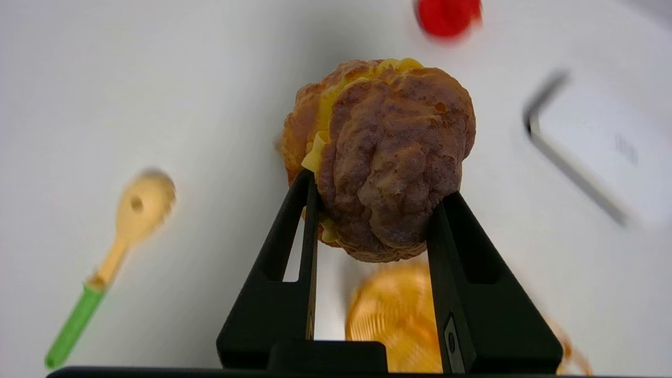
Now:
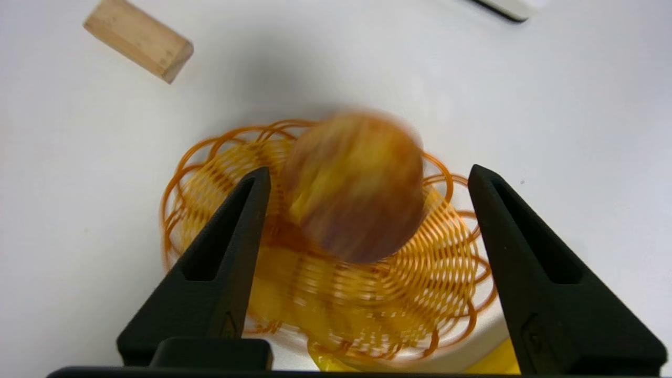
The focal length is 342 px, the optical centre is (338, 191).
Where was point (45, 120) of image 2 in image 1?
[221, 199]
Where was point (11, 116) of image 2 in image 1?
[198, 190]
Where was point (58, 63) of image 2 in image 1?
[241, 154]
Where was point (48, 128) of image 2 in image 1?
[222, 206]
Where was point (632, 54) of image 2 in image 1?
out of view
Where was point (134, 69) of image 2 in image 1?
hidden
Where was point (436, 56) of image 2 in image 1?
[548, 223]
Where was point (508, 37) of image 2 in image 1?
[617, 221]
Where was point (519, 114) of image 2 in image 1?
[606, 293]
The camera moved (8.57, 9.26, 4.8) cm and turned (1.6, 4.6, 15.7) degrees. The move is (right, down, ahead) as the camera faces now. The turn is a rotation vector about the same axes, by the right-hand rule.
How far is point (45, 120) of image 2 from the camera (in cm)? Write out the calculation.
Match in image 1: (221, 199)
Lens distortion: small
Without the rotation = (221, 199) rotated by (-1.6, -4.6, -15.7) degrees = (198, 245)
Shift in x = 198 - 45 = 153 px
Pixels from centre = 198 - 338 = -140 px
Depth = (focal length * move right - pixels from centre * move ahead) / shift = (342 * 8.57 - (-140) * 4.8) / 153 = (2930.94 - (-672)) / 153 = 3602.94 / 153 = 23.5 cm
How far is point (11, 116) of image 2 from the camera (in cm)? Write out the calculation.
Match in image 1: (198, 190)
Lens distortion: small
Without the rotation = (198, 190) rotated by (-1.6, -4.6, -15.7) degrees = (171, 243)
Shift in x = 171 - 11 = 160 px
Pixels from centre = 171 - 338 = -167 px
Depth = (focal length * move right - pixels from centre * move ahead) / shift = (342 * 8.57 - (-167) * 4.8) / 160 = (2930.94 - (-801.6)) / 160 = 3732.54 / 160 = 23.3 cm
